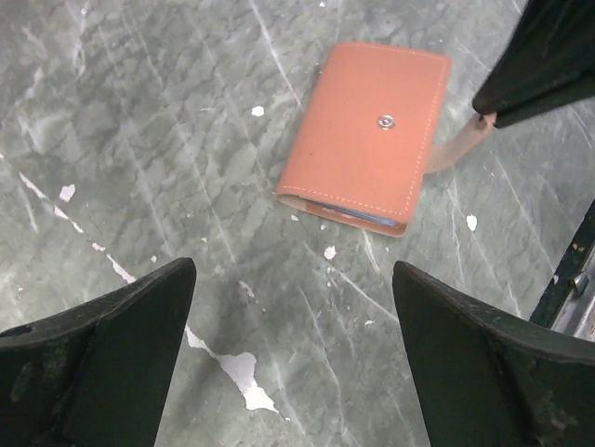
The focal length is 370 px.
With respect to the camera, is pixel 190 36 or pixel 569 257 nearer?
pixel 190 36

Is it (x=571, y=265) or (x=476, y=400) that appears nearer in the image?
(x=476, y=400)

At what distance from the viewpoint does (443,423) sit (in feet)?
0.299

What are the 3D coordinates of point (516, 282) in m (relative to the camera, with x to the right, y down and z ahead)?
(0.150, 0.039, 0.247)

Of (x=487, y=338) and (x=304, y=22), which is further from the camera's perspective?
(x=304, y=22)

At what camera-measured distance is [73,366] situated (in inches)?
2.66

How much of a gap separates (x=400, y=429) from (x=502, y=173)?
188 millimetres

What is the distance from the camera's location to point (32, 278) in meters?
0.169

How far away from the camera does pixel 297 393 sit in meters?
0.192

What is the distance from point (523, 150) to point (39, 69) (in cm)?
32.1

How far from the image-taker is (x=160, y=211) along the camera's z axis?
0.192 m

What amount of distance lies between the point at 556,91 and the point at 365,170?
86 mm

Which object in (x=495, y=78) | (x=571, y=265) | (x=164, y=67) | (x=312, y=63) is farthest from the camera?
(x=571, y=265)

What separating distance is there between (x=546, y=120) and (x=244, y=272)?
269 mm

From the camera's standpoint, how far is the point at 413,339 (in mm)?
114

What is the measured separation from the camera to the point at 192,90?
0.211 meters

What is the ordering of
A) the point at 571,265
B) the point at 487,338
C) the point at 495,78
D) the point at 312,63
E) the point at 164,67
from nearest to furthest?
1. the point at 487,338
2. the point at 495,78
3. the point at 164,67
4. the point at 312,63
5. the point at 571,265

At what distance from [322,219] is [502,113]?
4.20 inches

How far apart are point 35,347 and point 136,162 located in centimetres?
15.2

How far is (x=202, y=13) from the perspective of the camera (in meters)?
0.223

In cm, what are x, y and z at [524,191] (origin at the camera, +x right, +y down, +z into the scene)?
(16.8, -2.5, 26.6)

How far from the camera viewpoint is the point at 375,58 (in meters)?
0.212

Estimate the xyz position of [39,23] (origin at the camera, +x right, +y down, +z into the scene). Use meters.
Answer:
(-0.139, -0.109, 0.194)
